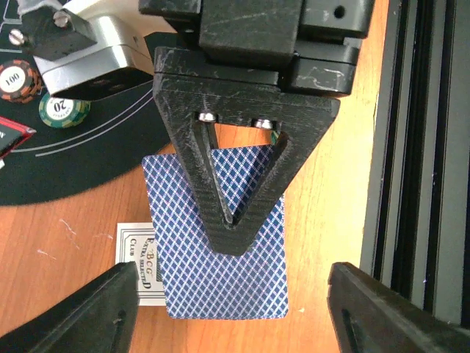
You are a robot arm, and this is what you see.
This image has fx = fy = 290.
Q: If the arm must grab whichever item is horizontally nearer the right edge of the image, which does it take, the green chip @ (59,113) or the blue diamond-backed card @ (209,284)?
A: The blue diamond-backed card
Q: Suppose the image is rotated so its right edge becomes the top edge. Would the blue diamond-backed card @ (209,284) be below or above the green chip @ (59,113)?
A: Above
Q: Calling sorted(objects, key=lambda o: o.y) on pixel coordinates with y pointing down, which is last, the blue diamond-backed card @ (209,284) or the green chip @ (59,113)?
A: The blue diamond-backed card
